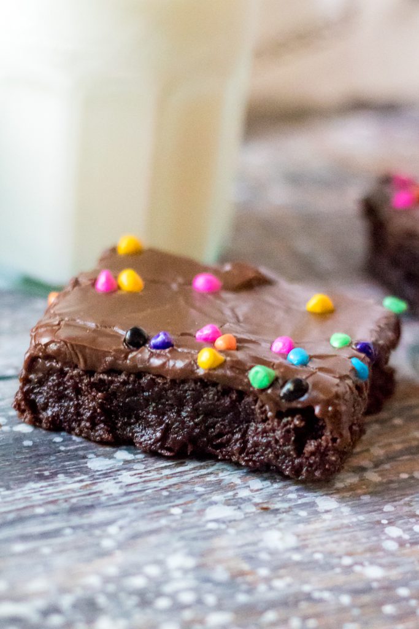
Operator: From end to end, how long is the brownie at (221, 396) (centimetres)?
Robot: ~6.3 centimetres
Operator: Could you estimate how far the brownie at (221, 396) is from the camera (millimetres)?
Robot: ~199 millimetres
